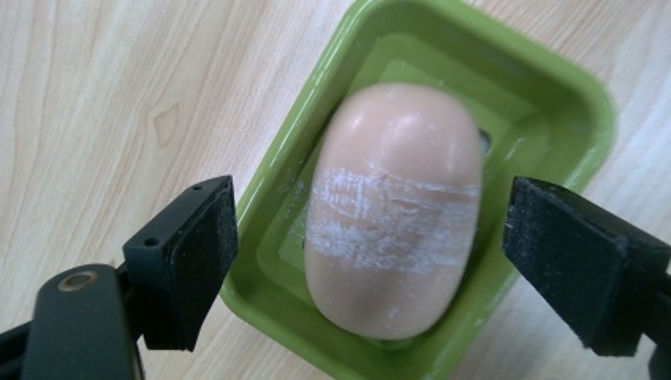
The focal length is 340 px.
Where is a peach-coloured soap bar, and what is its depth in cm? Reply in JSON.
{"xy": [396, 214], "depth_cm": 10.6}
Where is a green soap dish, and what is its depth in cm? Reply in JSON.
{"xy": [554, 102], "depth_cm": 11.0}
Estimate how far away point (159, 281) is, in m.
0.06
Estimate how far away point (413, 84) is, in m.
0.11
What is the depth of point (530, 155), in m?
0.12
